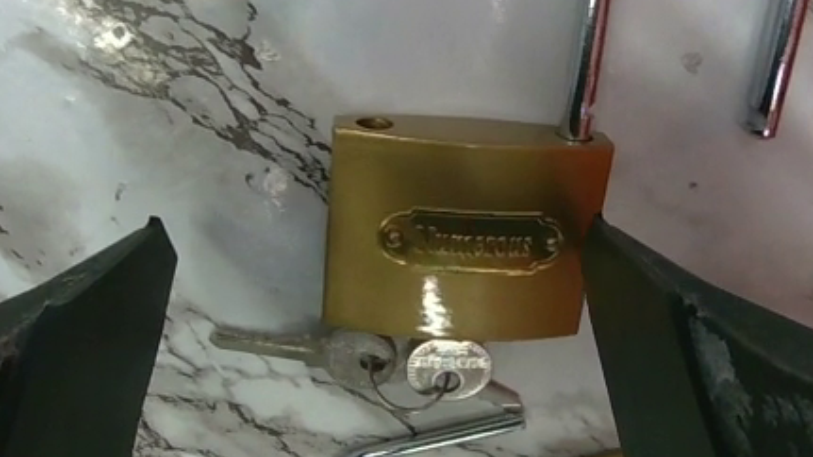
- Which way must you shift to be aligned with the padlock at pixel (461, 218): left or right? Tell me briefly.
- Right, as far as I can tell.
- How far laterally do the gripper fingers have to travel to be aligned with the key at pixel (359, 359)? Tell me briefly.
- About 4 millimetres left, I think.
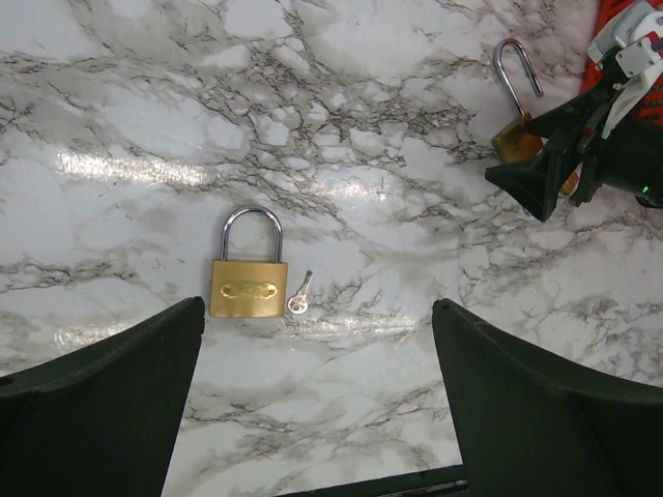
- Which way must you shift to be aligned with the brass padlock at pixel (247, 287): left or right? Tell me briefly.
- Left, as far as I can tell.
